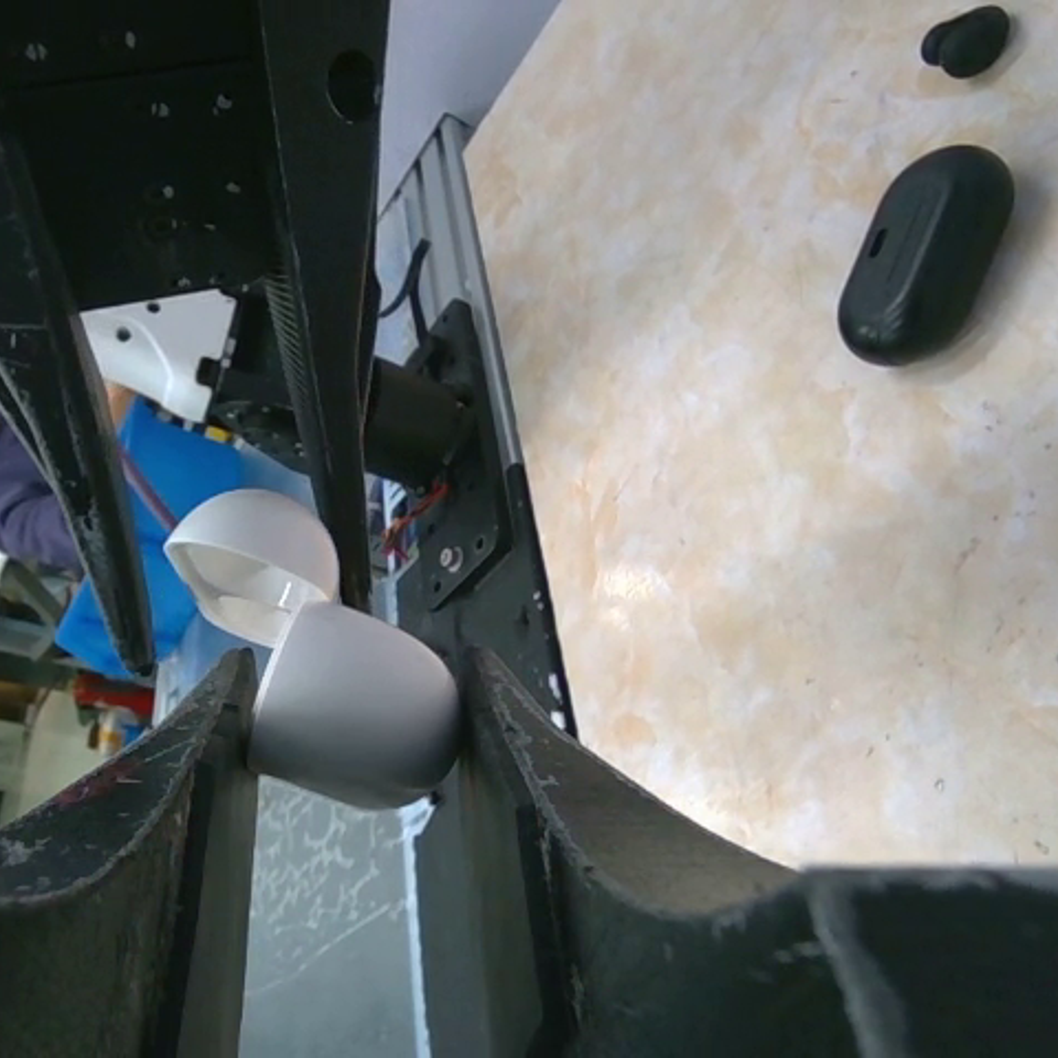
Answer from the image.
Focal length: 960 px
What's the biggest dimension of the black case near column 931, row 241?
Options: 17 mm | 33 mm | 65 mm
65 mm
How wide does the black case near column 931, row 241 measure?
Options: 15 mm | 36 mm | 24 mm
36 mm
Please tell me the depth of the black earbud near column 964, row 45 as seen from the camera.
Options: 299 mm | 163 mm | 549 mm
299 mm
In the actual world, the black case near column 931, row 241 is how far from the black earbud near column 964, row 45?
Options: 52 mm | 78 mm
78 mm
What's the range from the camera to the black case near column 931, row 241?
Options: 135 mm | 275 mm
275 mm
